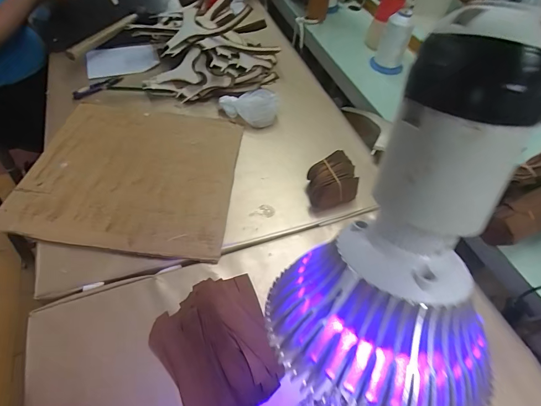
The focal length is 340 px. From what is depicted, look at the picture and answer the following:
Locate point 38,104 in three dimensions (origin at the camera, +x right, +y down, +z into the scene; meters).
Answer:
(-0.537, -0.227, 0.783)

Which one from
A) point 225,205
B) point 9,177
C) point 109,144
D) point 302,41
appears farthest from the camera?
point 9,177

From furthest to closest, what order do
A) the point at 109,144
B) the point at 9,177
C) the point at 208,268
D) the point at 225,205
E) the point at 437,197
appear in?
the point at 9,177 → the point at 109,144 → the point at 225,205 → the point at 208,268 → the point at 437,197

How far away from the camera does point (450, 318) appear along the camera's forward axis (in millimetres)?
109

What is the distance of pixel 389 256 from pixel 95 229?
431mm

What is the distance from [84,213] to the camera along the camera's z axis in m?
0.462

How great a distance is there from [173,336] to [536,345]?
410 millimetres

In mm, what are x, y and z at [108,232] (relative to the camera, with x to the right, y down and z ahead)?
(-214, 39, 448)

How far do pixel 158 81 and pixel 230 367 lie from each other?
508 mm

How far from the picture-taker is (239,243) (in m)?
0.464

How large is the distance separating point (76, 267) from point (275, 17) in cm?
81.1

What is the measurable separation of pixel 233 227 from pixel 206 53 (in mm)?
348

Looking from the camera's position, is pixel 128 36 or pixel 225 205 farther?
pixel 128 36

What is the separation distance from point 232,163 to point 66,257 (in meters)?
0.260

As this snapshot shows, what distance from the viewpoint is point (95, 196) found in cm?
48.5

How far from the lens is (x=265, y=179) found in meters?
0.533

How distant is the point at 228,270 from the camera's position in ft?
1.407

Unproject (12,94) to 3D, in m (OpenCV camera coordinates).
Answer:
(-0.583, -0.246, 0.766)

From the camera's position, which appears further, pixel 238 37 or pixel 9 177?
pixel 9 177

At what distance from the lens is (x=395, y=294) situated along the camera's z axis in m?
0.110

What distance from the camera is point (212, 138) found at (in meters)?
0.571

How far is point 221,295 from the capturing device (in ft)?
1.284

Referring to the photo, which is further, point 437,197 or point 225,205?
point 225,205
